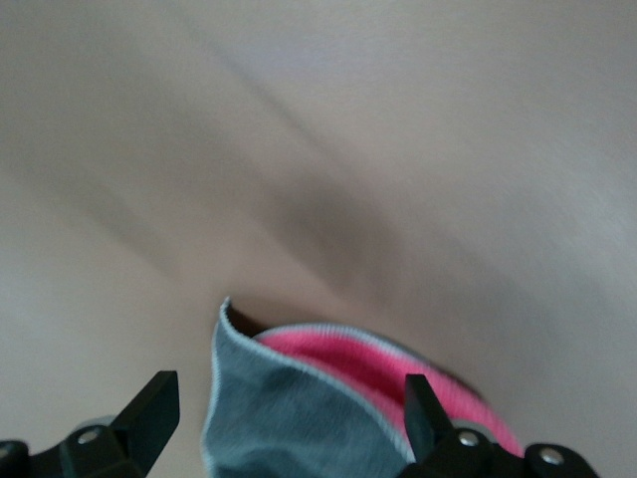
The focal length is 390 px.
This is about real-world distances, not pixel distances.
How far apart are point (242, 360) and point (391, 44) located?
0.17 m

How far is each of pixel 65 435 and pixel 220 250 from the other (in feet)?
0.70

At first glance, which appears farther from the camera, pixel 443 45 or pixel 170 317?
pixel 170 317

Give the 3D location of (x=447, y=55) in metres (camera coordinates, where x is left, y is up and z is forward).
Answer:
(-0.053, 0.077, 0.160)

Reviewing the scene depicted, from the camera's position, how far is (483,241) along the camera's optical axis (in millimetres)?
184

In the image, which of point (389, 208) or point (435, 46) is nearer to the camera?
point (435, 46)

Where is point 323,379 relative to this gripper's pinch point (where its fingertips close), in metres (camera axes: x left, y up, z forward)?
(-0.012, -0.011, 0.032)

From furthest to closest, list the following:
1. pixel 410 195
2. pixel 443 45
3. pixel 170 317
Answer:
pixel 170 317
pixel 410 195
pixel 443 45

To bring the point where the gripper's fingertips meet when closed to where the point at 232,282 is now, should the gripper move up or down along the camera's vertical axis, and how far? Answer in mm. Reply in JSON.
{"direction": "up", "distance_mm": 36}

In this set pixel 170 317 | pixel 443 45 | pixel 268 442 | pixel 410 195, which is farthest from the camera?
pixel 170 317

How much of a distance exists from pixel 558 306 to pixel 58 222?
27.6 cm

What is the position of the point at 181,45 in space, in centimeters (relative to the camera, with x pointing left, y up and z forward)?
(6.4, 9.0, 17.7)

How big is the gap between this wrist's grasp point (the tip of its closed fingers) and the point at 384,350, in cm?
6.2

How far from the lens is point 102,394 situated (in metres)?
0.27

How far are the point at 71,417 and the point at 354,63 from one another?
30.9 centimetres

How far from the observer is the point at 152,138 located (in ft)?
0.64

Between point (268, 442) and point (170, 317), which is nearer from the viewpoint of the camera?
point (268, 442)

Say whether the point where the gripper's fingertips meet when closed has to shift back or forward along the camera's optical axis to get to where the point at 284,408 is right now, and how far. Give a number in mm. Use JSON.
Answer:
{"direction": "forward", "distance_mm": 44}

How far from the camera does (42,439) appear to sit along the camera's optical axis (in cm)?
29.6

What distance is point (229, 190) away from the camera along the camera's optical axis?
0.648ft

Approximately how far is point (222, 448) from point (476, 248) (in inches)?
7.19

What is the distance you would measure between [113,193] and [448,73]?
7.08 inches

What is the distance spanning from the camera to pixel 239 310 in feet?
0.73

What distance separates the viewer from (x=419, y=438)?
125 millimetres

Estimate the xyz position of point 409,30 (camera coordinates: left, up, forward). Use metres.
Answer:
(-0.037, 0.087, 0.159)

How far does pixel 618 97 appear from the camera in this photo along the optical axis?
15.4 cm

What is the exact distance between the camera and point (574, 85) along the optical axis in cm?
15.6
